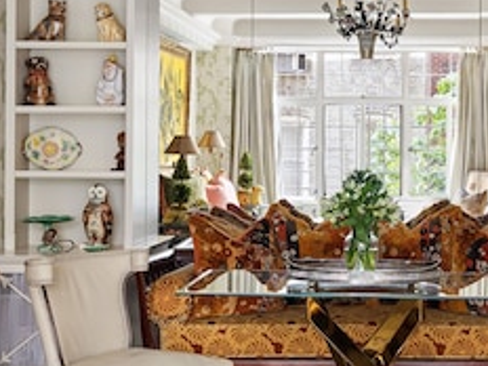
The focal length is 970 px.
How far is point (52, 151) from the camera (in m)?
5.211
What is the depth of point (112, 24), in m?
5.195
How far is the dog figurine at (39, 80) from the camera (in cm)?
516.4
